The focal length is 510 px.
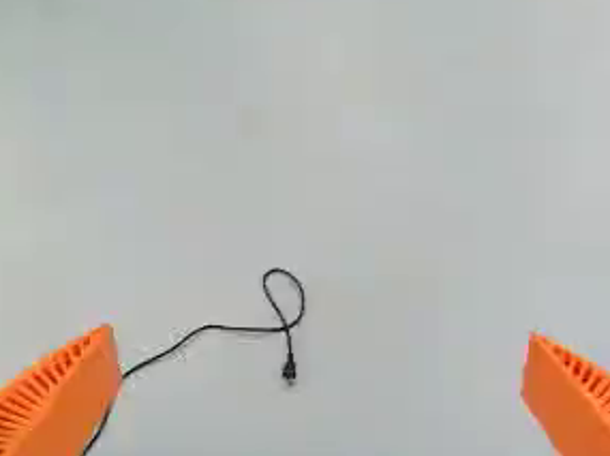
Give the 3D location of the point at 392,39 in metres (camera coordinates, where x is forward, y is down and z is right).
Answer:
(1.840, -0.673, 0.321)

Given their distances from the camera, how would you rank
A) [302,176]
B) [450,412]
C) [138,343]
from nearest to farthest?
[450,412], [138,343], [302,176]

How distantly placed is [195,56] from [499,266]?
1304mm

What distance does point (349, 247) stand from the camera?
128.9cm

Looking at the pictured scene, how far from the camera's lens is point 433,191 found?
1.373 metres

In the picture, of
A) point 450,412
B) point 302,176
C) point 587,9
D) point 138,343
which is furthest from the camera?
point 587,9

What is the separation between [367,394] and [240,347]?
0.297m

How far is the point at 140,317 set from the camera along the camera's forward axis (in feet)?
4.008

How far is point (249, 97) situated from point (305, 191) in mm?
472

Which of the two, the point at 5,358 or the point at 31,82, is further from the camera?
the point at 31,82

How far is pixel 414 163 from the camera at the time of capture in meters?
1.446

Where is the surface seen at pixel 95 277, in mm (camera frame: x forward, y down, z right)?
(1311, 126, -520)

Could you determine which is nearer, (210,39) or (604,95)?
(604,95)

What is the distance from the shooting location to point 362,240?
1.297m

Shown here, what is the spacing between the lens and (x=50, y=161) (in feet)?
5.256

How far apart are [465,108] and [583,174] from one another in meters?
0.401

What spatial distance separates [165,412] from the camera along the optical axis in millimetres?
1074

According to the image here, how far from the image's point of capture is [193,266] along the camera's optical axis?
1301mm

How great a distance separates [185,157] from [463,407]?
3.394 feet

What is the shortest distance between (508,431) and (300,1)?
1.741 m

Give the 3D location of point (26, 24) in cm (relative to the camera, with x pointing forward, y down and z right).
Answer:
(214.4, -82.5, -112.6)

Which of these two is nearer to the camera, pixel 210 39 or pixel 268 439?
pixel 268 439

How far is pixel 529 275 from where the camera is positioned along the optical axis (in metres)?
1.184
